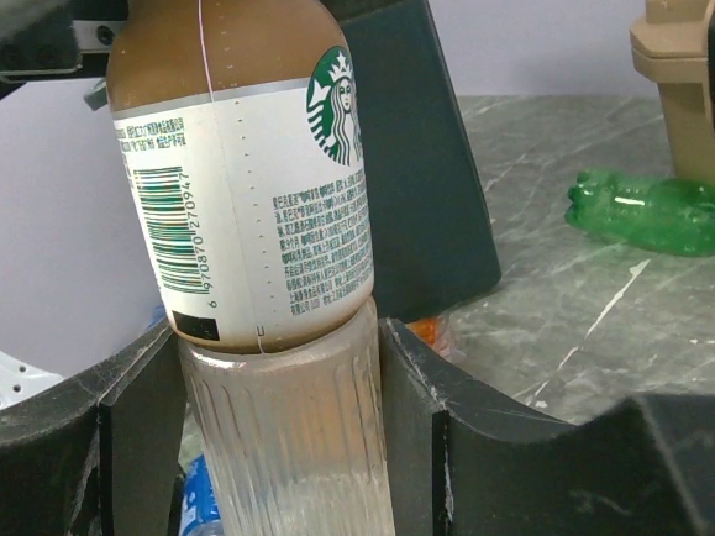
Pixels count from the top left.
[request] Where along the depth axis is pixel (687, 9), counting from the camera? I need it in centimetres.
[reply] About 39.7 centimetres
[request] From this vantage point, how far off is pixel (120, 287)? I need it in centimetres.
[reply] About 73.9 centimetres
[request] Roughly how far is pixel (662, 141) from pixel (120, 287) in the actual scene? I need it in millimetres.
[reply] About 707 millimetres
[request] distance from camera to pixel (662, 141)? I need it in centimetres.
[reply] About 62.1 centimetres
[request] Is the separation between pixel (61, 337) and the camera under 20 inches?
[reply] Nope
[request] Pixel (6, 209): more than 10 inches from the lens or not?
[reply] Yep
